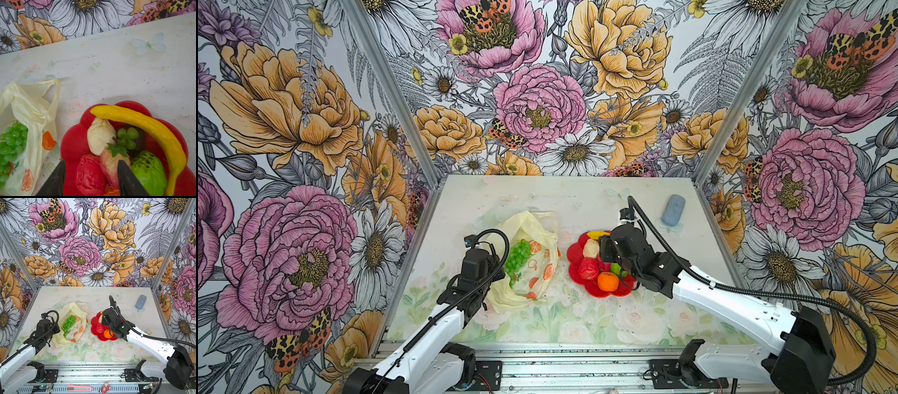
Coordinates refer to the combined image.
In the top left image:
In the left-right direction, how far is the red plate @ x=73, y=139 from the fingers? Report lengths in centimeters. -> Left: 4.1 centimeters.
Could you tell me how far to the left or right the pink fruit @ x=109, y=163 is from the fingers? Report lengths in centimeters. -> Right: 2.9 centimeters.
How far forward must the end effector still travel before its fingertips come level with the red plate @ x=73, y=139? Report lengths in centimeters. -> 14.1 centimeters.
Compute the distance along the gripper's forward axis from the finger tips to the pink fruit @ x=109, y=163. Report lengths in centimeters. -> 5.3 centimeters.
